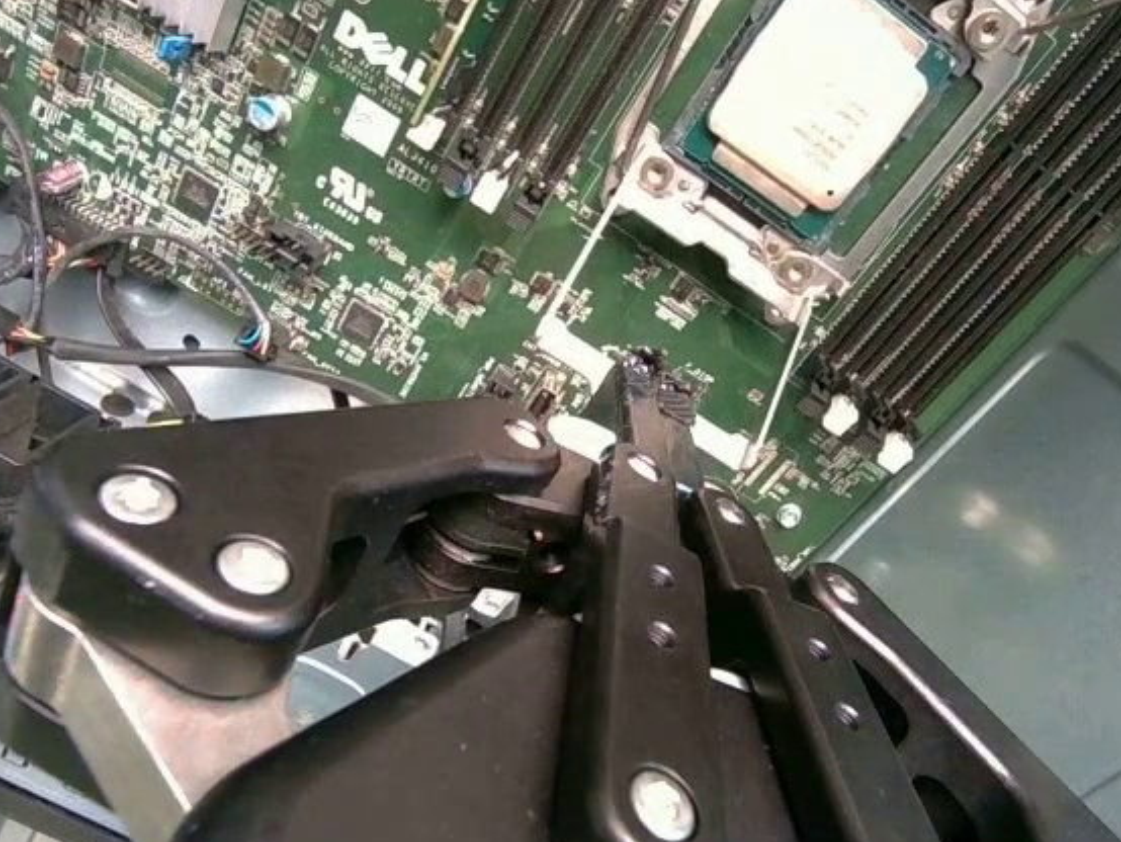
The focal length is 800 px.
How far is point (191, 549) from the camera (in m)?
0.069
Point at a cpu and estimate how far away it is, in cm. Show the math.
Location: (822, 104)
Opposite edges: (750, 47), (889, 148)
Apparent span = √((889 - 750)² + (148 - 47)²) = 172 px
Actual span ≈ 4.3 cm
Depth = focal length · actual span / apparent span = 800 · 4.3 / 172 = 20.0 cm
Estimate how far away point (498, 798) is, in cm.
6.5
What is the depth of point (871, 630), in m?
0.112
